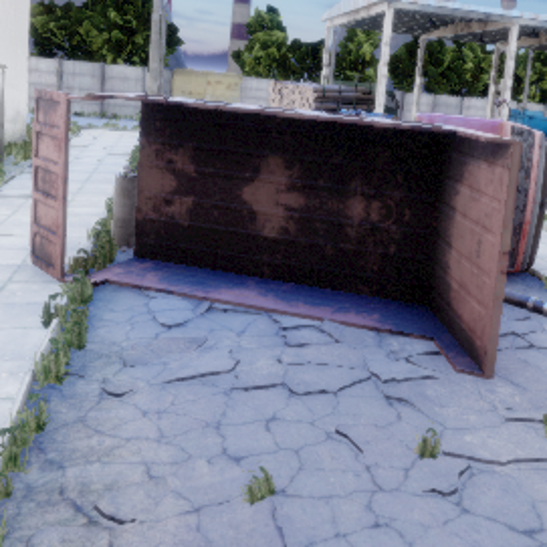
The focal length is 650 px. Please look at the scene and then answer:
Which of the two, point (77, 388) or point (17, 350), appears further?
point (17, 350)

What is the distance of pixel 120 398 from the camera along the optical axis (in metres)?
7.66

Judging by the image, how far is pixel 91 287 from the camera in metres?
10.6

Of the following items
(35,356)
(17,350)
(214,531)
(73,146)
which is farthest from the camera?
(73,146)

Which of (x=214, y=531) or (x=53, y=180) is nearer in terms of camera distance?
(x=214, y=531)

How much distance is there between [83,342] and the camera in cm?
872

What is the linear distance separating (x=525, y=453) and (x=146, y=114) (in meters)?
8.46

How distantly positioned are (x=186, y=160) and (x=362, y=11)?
26464 millimetres

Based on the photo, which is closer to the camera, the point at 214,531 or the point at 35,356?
the point at 214,531

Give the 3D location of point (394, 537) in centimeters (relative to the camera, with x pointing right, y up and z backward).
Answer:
(103, -210, -558)

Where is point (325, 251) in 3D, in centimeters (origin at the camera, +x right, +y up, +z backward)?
(95, 44, -1113)

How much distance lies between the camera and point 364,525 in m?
5.72

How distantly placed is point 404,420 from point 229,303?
3.95m

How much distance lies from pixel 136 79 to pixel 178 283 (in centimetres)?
3849

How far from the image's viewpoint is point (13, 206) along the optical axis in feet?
54.5

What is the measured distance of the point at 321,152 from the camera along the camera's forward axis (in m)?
10.7

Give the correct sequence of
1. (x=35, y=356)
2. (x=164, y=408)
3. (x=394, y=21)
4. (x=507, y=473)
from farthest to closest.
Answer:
(x=394, y=21) > (x=35, y=356) > (x=164, y=408) > (x=507, y=473)

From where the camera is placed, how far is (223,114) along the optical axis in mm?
11179

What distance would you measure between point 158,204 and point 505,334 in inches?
255

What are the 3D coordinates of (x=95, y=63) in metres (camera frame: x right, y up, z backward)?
(-12.28, 15.00, -45.60)

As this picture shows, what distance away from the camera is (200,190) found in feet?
38.4

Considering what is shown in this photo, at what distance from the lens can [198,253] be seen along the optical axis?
12031 mm

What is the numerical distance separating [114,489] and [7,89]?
24033 mm
